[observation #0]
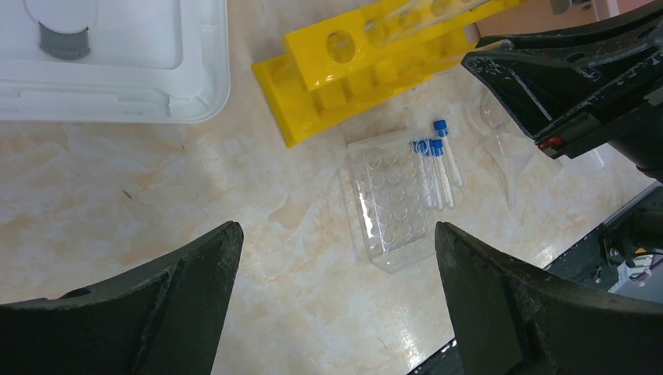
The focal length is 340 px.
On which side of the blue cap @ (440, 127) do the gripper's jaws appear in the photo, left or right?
left
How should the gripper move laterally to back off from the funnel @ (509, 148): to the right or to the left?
left
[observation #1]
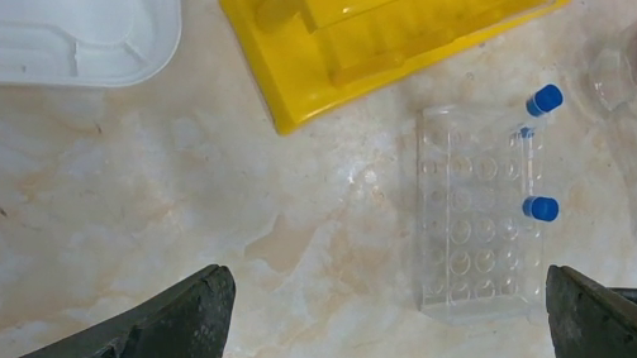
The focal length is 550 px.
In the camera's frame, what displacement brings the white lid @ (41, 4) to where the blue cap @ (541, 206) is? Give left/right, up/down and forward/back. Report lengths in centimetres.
right: 23.5 centimetres; down: 9.0 centimetres; forward: 4.6 centimetres
